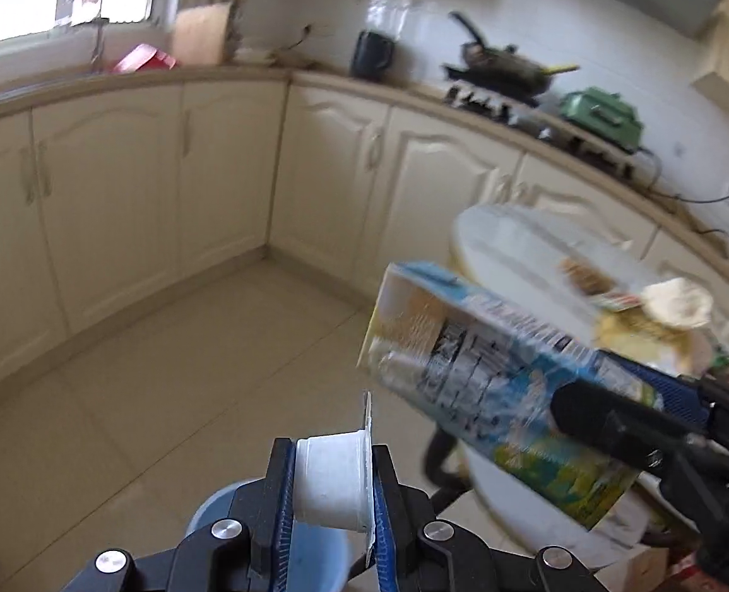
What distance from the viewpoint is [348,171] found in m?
1.314

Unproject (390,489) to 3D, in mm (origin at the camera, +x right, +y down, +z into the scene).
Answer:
(7, 46, 90)

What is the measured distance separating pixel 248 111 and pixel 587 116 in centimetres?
99.2

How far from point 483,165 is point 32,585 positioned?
148.7 centimetres

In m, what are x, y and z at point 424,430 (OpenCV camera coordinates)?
(0.171, 0.369, 1.099)

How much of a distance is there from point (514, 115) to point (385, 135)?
1.309 ft

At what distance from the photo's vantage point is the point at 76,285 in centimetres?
91.9

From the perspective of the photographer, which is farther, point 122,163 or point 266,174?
point 266,174

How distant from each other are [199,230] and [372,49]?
1.018 meters

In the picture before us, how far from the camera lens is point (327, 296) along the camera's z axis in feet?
5.073

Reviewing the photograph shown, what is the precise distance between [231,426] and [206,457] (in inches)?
4.59

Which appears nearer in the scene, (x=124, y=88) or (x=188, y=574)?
(x=188, y=574)

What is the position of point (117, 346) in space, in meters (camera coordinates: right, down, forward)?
(-0.750, 0.135, 1.090)

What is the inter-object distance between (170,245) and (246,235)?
14.08 inches

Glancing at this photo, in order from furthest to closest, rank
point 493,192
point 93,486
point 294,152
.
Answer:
1. point 294,152
2. point 493,192
3. point 93,486

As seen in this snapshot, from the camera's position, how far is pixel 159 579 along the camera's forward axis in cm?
5.4

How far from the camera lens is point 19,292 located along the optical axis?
2.475 ft

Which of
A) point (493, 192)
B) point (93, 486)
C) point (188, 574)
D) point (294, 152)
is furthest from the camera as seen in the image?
point (294, 152)

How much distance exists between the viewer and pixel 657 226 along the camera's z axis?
2.760ft

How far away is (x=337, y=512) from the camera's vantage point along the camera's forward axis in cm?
10.2

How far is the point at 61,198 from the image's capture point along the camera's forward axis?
771 mm

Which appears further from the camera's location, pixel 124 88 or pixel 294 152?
pixel 294 152

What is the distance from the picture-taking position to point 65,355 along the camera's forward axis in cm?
97.4
